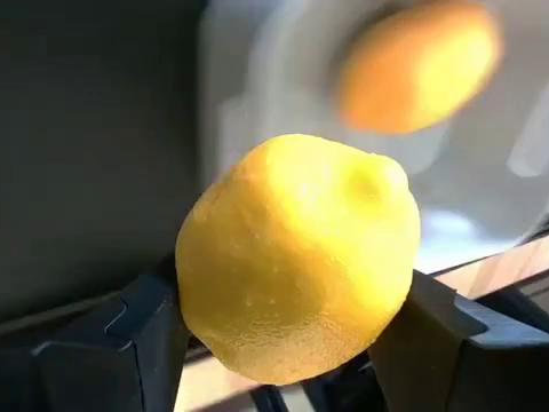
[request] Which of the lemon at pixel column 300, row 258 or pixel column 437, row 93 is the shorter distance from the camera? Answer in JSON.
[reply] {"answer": "lemon at pixel column 300, row 258"}
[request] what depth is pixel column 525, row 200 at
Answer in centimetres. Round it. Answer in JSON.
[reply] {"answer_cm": 25}
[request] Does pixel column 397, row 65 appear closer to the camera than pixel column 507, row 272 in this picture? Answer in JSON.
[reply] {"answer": true}
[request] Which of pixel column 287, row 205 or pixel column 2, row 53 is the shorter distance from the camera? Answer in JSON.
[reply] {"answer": "pixel column 287, row 205"}
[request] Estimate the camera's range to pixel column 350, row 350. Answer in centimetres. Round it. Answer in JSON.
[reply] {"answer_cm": 8}
